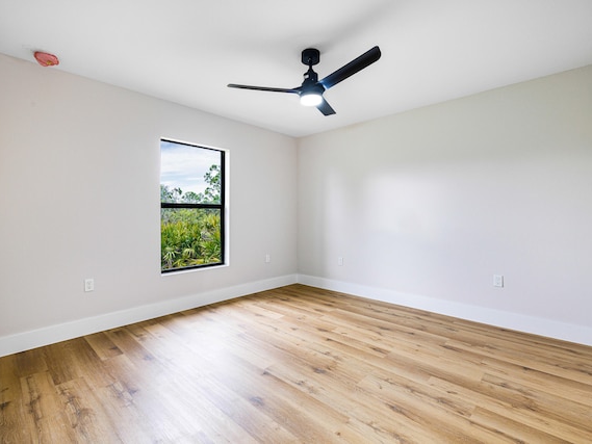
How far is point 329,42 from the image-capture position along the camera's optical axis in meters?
2.20

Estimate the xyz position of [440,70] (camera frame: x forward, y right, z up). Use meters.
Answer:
(2.63, 1.28, 1.34)

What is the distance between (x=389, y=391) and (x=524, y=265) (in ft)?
6.54

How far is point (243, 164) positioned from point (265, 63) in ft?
5.82

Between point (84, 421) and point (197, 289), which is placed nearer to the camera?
point (84, 421)

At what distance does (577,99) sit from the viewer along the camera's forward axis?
103 inches

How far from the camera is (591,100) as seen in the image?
101 inches

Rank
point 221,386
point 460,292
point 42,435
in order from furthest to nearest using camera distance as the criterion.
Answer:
point 460,292
point 221,386
point 42,435

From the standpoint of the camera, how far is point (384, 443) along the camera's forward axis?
148cm

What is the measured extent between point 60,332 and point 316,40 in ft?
10.6

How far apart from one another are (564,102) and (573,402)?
2442mm

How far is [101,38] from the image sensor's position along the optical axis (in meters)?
2.18

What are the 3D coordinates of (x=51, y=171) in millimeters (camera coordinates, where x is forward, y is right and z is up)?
(2597, -2128, 444)

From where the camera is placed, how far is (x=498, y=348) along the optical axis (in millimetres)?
2523

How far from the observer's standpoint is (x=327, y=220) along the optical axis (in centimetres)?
455

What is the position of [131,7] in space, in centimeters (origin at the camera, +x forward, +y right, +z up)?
(185, -102, 133)

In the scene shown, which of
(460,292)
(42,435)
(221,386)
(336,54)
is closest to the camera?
(42,435)

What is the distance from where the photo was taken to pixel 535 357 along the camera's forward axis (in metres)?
2.38

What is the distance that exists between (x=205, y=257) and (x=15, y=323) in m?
1.86

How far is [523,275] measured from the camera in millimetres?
2886

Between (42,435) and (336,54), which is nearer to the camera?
(42,435)

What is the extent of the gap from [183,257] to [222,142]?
1533 millimetres

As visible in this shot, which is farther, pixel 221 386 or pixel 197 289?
pixel 197 289
